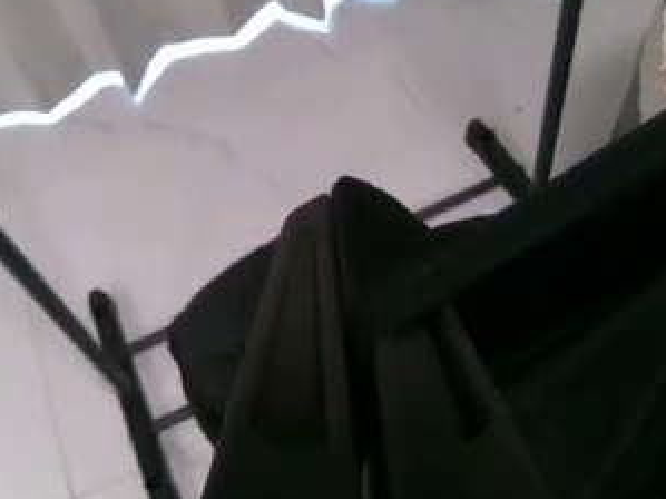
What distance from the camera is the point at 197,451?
104.8cm

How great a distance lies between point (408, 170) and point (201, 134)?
15.98 inches

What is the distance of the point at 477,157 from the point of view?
130.8 centimetres

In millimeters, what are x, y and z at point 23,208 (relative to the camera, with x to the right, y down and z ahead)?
(-583, -78, 1326)

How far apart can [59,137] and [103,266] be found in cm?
33.9

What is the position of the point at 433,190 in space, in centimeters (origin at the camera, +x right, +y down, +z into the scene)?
(17.2, -10.3, 127.8)

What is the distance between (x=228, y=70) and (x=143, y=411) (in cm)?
74.1

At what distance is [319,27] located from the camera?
1.522 metres

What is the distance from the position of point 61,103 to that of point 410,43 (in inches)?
28.31

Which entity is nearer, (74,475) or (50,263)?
(74,475)

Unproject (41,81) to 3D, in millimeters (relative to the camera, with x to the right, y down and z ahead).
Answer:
(-558, -322, 1344)

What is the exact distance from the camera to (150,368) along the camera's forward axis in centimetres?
112.8

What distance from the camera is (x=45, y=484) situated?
1.033 metres

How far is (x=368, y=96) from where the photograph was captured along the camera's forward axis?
4.637 ft

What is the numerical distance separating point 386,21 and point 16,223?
33.37 inches

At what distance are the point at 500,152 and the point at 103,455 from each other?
812mm

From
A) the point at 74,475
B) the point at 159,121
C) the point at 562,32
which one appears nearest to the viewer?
the point at 562,32

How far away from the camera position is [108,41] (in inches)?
53.33

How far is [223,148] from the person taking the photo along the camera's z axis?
1371 millimetres

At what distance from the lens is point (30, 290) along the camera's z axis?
81.0 centimetres

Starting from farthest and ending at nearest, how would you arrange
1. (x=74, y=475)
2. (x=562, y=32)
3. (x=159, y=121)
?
(x=159, y=121), (x=74, y=475), (x=562, y=32)

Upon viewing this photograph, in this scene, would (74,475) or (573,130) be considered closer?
(74,475)

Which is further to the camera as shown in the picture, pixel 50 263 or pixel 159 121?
pixel 159 121
